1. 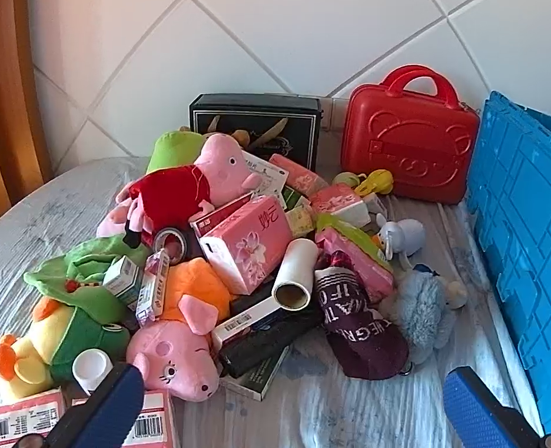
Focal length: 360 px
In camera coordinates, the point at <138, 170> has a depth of thirty-five inches.
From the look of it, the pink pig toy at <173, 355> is fourteen inches from the camera.
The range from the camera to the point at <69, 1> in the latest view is twenty-eight inches.
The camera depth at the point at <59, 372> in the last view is fourteen inches.
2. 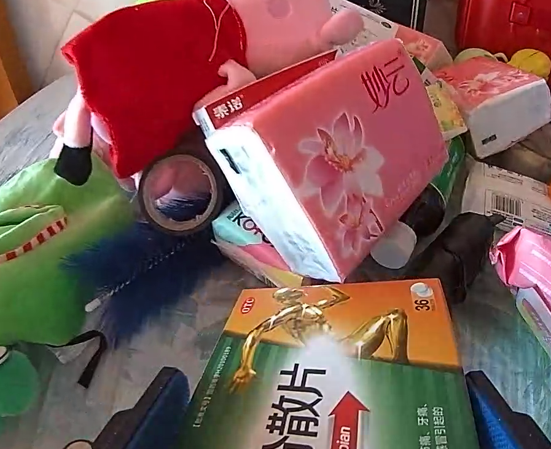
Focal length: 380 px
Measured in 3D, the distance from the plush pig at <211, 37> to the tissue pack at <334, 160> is four inches.
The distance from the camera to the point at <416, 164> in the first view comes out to twenty-nine inches.
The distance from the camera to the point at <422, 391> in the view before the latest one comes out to sixteen inches.
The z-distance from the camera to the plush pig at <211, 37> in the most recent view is eight inches.
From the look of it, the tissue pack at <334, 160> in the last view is six inches from the camera.
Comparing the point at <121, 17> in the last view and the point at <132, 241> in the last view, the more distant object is the point at <132, 241> in the last view.
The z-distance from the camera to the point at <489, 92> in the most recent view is eleven inches.
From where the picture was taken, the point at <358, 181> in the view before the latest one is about twenty-nine inches away.
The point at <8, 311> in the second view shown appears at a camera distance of seven inches.
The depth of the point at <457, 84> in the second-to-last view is thirty-one inches.
